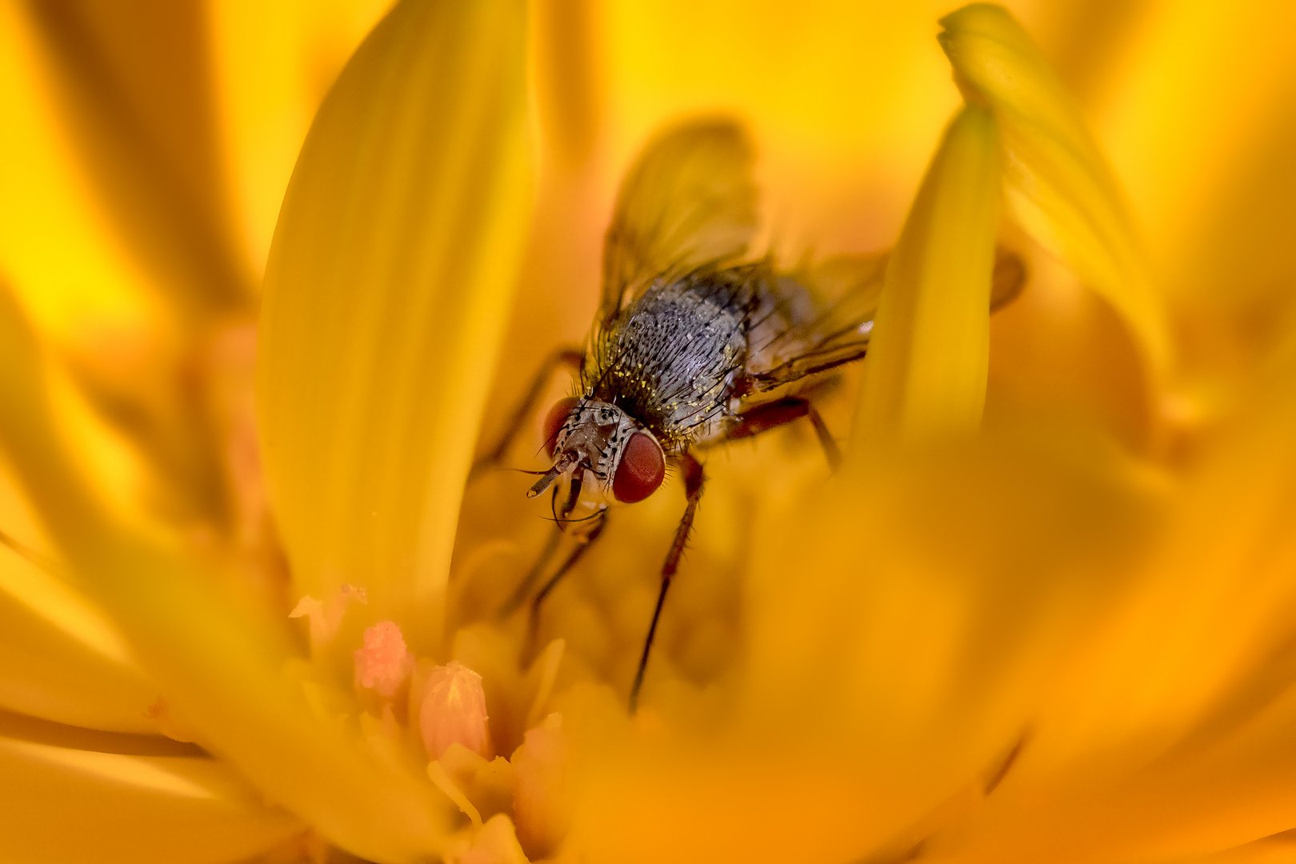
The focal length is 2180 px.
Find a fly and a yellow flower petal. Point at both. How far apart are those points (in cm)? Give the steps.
Fly: at (687, 347), depth ≈ 4.1 cm
Yellow flower petal: at (938, 297), depth ≈ 3.0 cm
Gap in the image plane ≈ 0.3 cm
Depth gap = 4.1 - 3.0 = 1.1 cm
Straight-line distance = √(gap in the image plane² + depth gap²) = √(0.3² + 1.1²) = 1.1 cm
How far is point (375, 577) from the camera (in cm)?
3.4
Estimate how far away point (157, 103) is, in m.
0.043
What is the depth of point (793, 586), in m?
0.026
